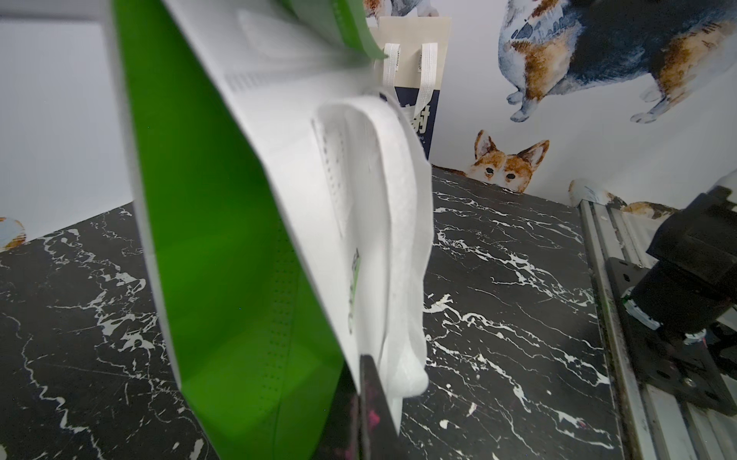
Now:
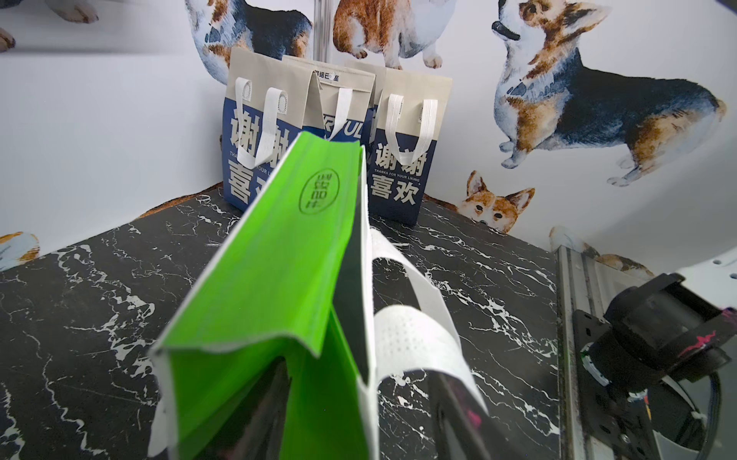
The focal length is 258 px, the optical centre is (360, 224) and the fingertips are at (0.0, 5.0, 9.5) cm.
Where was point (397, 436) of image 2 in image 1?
[422, 395]
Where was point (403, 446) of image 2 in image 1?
[429, 405]
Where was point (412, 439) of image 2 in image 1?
[439, 398]
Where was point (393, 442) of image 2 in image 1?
[417, 401]
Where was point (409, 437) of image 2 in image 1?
[435, 396]
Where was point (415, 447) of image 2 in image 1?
[444, 406]
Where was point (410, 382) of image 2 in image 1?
[431, 339]
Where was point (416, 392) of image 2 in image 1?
[439, 349]
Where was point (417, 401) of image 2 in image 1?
[441, 359]
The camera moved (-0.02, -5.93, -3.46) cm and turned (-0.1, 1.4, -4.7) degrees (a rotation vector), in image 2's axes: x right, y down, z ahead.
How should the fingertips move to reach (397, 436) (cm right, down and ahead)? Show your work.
Match in image 1: (422, 395)
Lens distortion: small, but non-square pixels can throw off triangulation
Depth by eye ≈ 27.2 cm
Right of the camera ≈ 3.9 cm
Down from the camera ≈ 21.0 cm
From the fingertips = (right, down, depth) - fingertips = (3.9, 21.0, 27.2) - (0.0, 5.0, 9.5) = (3.9, 16.0, 17.7) cm
Between the fingers? no
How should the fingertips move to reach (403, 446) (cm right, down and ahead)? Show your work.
Match in image 1: (429, 405)
Lens distortion: small, but non-square pixels can throw off triangulation
Depth by eye ≈ 26.7 cm
Right of the camera ≈ 4.5 cm
Down from the camera ≈ 21.6 cm
From the fingertips = (right, down, depth) - fingertips = (4.5, 21.6, 26.7) - (0.0, 5.0, 9.5) = (4.5, 16.6, 17.2) cm
Between the fingers? no
